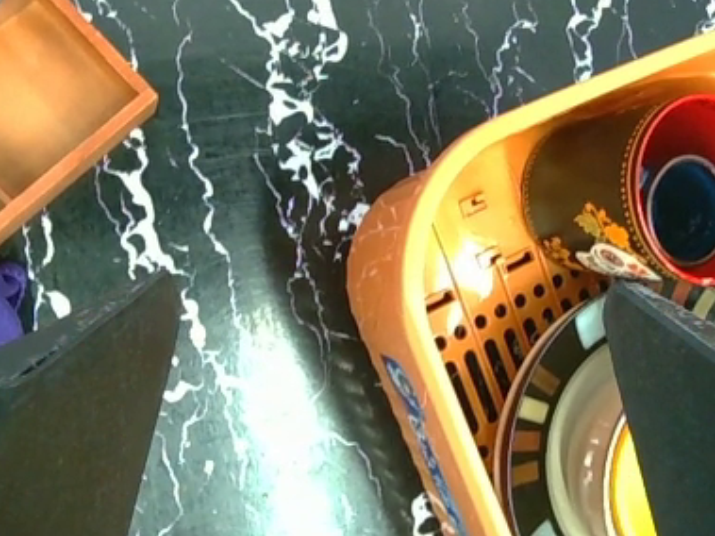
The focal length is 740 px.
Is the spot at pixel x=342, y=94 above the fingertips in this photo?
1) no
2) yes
2) yes
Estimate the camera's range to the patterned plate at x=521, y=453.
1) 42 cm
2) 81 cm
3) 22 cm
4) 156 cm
1) 42 cm
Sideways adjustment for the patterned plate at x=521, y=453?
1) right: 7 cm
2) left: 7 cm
1) right: 7 cm
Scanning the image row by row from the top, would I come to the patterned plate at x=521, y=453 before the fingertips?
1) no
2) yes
1) no
